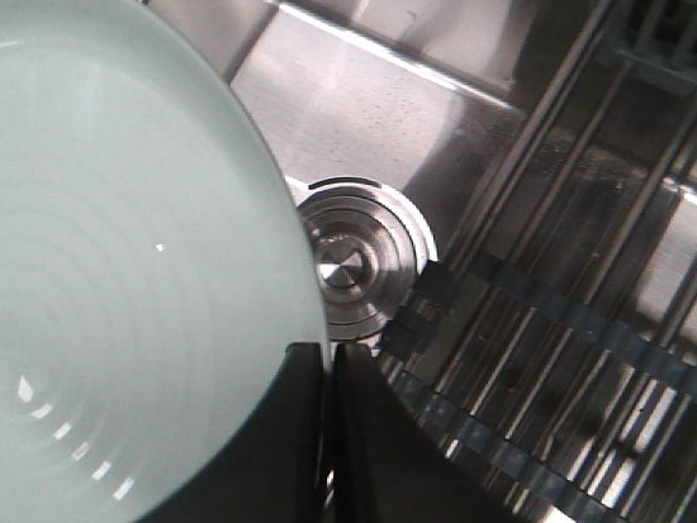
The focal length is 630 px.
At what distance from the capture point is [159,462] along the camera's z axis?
6.16 inches

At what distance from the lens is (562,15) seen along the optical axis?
34.9cm

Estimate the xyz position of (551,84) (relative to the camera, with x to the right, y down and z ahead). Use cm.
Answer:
(9.3, -8.1, 28.4)

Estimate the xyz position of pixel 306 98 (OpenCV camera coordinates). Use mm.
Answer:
(-35, -135, 507)

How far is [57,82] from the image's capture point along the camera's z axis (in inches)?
6.34

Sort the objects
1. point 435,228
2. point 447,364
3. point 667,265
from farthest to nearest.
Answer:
point 435,228 → point 667,265 → point 447,364

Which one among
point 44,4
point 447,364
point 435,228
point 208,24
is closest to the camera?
point 44,4

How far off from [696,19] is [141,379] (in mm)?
249

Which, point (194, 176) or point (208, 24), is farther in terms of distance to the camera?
point (208, 24)

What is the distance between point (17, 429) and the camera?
0.167 m

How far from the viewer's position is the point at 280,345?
148 millimetres

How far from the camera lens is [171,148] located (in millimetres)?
155

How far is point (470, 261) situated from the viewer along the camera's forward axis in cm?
28.3

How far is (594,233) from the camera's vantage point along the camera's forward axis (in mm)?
429

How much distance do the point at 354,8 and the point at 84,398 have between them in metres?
0.381

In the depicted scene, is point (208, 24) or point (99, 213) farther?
point (208, 24)

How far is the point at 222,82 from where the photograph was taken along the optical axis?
0.144 m

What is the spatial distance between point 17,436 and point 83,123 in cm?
8.5

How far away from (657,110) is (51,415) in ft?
1.032

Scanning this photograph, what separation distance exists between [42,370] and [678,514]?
27.1 cm

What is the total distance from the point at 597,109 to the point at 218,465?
0.301 metres

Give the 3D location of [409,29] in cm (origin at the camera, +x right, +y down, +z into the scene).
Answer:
(4.5, -16.8, 44.4)

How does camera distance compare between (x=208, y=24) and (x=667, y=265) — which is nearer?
(x=667, y=265)
